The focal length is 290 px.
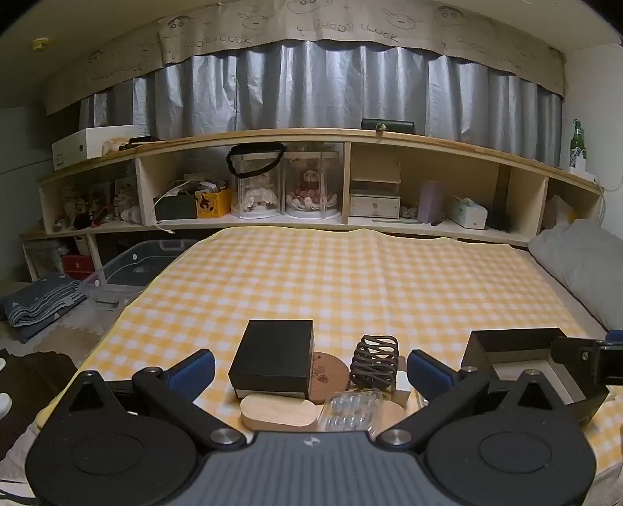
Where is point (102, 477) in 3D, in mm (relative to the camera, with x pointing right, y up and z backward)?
(-42, -39, -37)

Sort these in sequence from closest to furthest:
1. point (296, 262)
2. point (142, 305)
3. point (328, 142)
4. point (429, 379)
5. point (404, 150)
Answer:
1. point (429, 379)
2. point (142, 305)
3. point (296, 262)
4. point (328, 142)
5. point (404, 150)

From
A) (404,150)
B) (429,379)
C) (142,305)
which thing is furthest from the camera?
(404,150)

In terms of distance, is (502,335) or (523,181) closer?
(502,335)

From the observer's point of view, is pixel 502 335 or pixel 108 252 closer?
pixel 502 335

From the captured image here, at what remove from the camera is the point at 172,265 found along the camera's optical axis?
64.4cm

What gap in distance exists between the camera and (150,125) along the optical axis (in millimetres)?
1010

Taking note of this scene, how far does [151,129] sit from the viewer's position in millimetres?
1019

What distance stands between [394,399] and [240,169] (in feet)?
2.570

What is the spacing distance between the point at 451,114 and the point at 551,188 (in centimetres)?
54.2

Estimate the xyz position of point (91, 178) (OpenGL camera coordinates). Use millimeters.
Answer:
(-1077, 516, -1049)

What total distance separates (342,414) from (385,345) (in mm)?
127

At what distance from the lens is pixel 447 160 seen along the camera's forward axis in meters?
0.935

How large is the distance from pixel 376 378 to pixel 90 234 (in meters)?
1.201

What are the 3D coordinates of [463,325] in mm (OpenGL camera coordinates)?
(286, -79, -499)

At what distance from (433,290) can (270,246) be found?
1.364 feet

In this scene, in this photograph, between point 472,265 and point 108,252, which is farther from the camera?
point 108,252

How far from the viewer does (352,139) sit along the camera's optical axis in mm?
727

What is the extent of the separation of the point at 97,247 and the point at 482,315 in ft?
4.469

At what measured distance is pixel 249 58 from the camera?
0.875 meters

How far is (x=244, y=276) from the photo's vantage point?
0.616m

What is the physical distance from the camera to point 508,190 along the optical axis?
941mm

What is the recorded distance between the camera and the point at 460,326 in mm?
499
